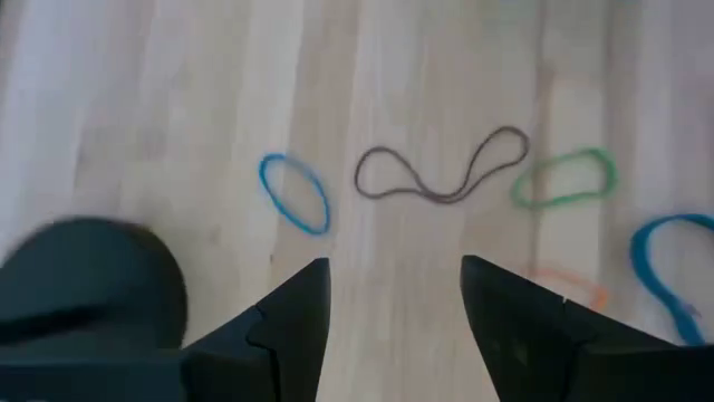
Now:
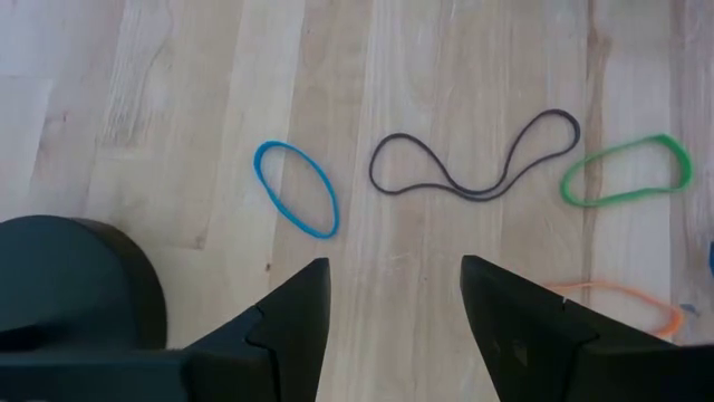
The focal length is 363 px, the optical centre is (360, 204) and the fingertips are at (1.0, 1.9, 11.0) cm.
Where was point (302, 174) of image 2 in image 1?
[299, 181]
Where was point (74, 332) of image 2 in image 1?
[109, 313]
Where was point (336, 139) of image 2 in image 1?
[326, 152]
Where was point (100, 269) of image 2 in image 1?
[131, 263]
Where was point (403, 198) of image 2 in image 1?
[383, 201]
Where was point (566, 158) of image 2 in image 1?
[517, 167]
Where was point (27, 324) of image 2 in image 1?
[69, 306]
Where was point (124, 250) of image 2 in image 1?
[151, 248]
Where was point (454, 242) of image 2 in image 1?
[425, 237]
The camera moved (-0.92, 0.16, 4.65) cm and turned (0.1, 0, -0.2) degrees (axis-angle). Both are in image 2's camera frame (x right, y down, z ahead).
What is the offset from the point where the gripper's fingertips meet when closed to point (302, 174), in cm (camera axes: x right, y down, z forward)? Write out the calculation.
Match in image 1: (299, 181)
Lens distortion: small
With the camera's turn undone = (299, 181) rotated by (-0.1, 0, 0.2) degrees = (299, 181)
Disparity in y = 181 - 174 = 7 px, too small to triangulate
Estimated depth ≈ 23.4 cm
Right of the camera = (x - centre x) * depth / focal length = (302 - 360) * 23.4 / 363 = -3.7 cm
Down from the camera = (y - centre y) * depth / focal length = (174 - 204) * 23.4 / 363 = -1.9 cm
Offset = (right, down, depth) - fingertips = (-3.7, -1.9, 23.4) - (1.0, 1.9, 11.0) = (-4.7, -3.8, 12.4) cm
Between the fingers? no
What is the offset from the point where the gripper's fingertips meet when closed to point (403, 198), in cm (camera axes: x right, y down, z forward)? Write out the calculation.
Match in image 1: (383, 201)
Lens distortion: small
With the camera's turn undone = (383, 201) rotated by (-0.1, 0, 0.2) degrees = (383, 202)
Disparity in x = 383 - 403 = -20 px
Pixels from centre = 383 - 360 = 23 px
Depth = (focal length * move right - pixels from centre * move ahead) / disparity = (363 * (-0.92) - 23 * 4.65) / (-20) = (-333.96 - 106.95) / (-20) = -440.91 / (-20) = 22.0 cm
Right of the camera = (x - centre x) * depth / focal length = (403 - 360) * 22.0 / 363 = 2.6 cm
Down from the camera = (y - centre y) * depth / focal length = (198 - 204) * 22.0 / 363 = -0.4 cm
Offset = (right, down, depth) - fingertips = (2.6, -0.4, 22.0) - (1.0, 1.9, 11.0) = (1.6, -2.3, 11.0) cm
Between the fingers? no
